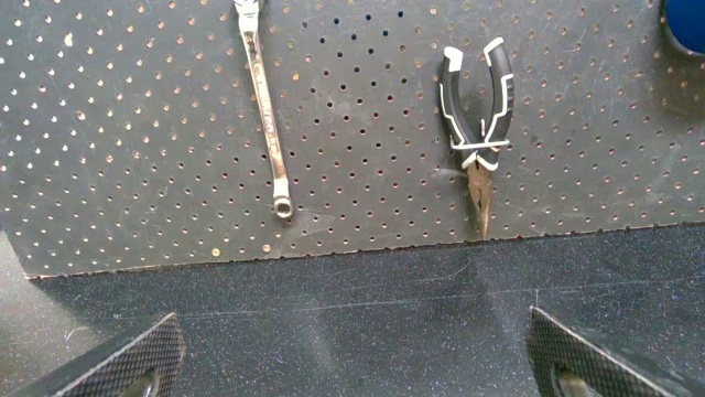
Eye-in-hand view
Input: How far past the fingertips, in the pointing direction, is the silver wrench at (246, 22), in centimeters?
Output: 22.3 centimeters.
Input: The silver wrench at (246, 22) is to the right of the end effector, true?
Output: No.
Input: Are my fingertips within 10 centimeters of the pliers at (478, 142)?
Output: No.
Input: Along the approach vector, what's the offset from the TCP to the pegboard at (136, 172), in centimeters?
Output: 22.5 centimeters.
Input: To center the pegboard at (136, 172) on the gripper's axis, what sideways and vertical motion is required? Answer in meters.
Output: Left 0.211 meters and down 0.052 meters.
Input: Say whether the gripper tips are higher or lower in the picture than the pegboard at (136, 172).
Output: Lower.
